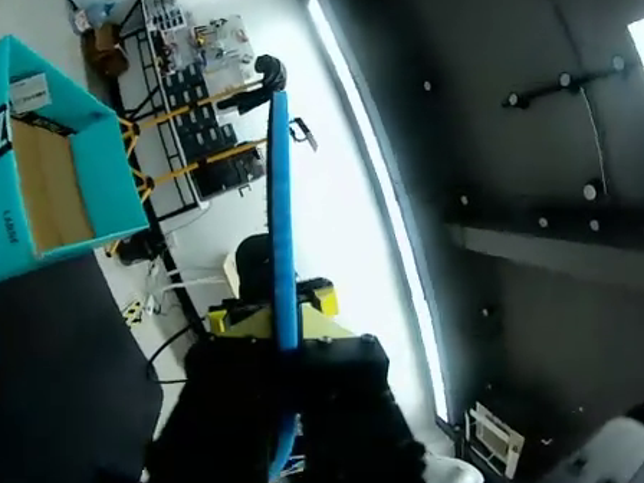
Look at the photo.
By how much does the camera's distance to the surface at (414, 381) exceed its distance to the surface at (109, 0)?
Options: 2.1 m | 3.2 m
2.1 m

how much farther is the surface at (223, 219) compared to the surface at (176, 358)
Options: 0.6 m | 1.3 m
0.6 m

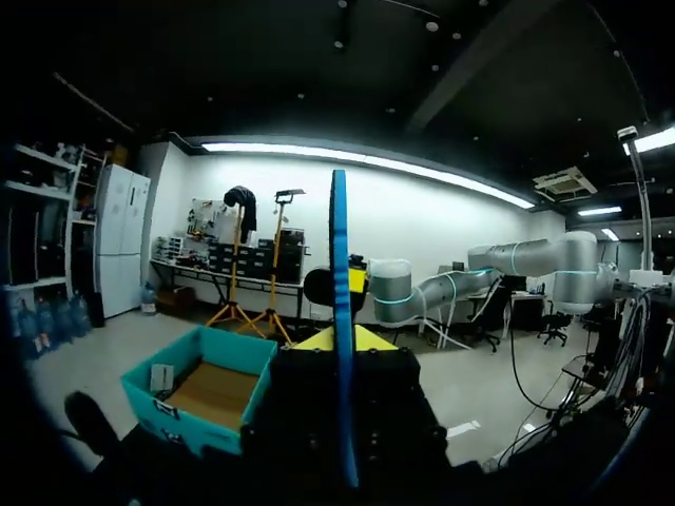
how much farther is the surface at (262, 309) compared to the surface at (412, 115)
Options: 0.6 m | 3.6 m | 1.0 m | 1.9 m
0.6 m

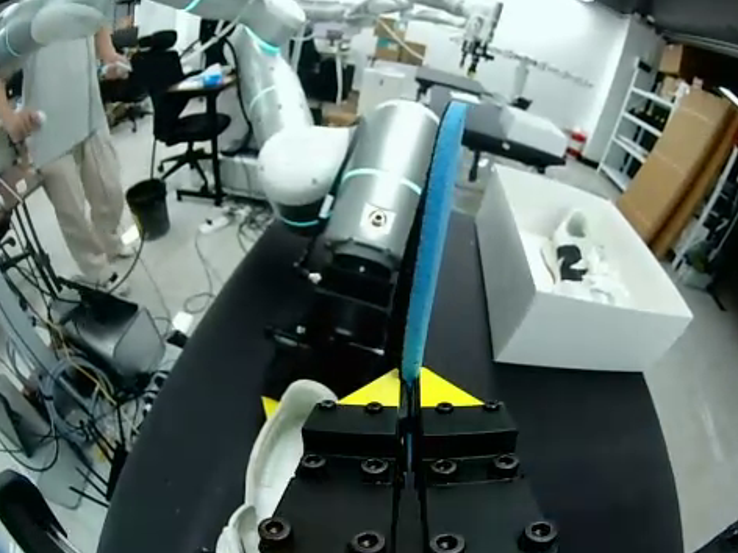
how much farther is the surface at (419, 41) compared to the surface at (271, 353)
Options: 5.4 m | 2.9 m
2.9 m

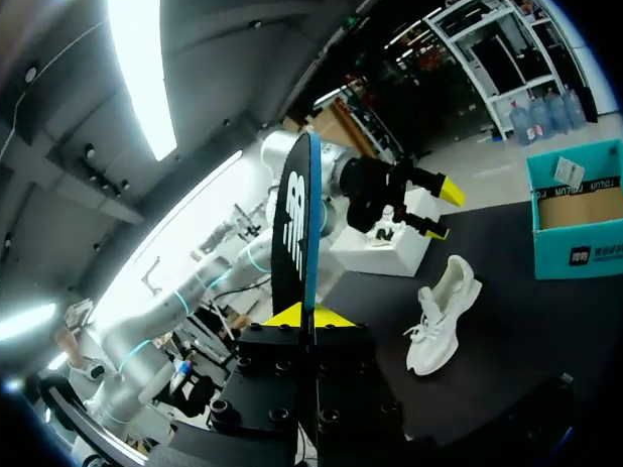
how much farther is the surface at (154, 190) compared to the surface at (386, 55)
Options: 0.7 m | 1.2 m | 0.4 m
1.2 m

